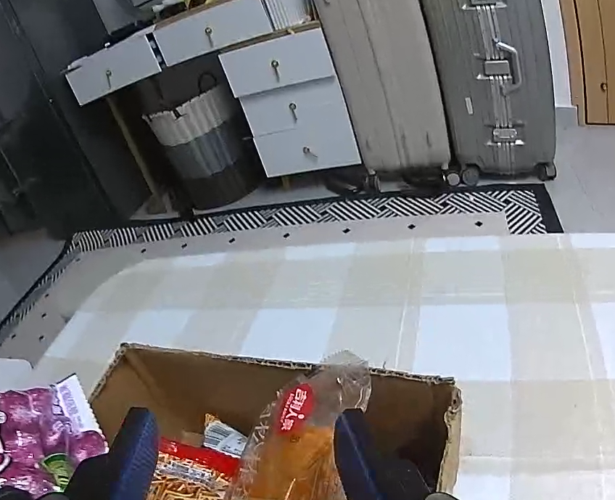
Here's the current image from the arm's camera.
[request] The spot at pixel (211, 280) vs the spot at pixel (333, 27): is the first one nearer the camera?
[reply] yes
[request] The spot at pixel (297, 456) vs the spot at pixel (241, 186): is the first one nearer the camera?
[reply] yes
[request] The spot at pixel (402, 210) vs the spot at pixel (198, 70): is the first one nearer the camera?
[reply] yes
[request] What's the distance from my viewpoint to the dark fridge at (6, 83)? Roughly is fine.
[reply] 1.6 m
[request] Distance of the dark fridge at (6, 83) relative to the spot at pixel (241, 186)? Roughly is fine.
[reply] 1.2 m
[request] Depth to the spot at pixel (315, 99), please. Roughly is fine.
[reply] 1.4 m
